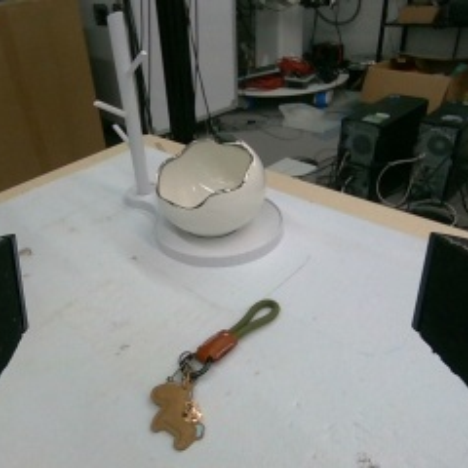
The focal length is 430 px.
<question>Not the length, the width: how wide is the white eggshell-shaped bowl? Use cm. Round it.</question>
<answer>It measures about 13 cm.</answer>
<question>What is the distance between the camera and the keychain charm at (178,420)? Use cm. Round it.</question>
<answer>About 33 cm from the camera.</answer>
